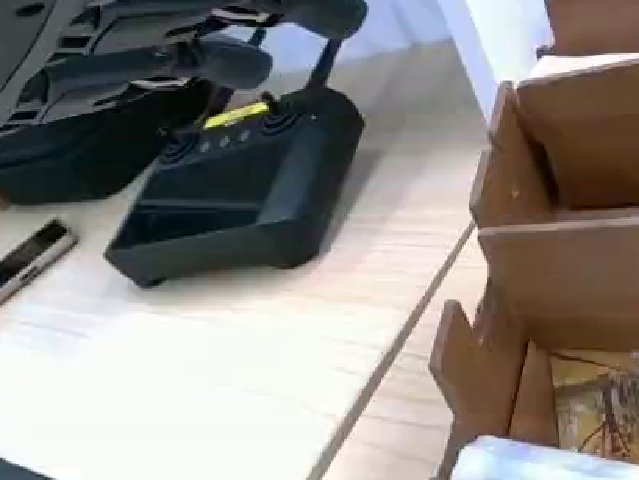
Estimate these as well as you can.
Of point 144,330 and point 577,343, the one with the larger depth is point 144,330.
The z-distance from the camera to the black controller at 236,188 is 0.444 m.
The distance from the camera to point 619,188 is 0.211 m.
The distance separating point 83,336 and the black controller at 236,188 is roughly 0.156 m.
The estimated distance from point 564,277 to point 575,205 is 0.044 m.
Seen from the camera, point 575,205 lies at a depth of 0.224 m.
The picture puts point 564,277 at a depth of 0.189 m.
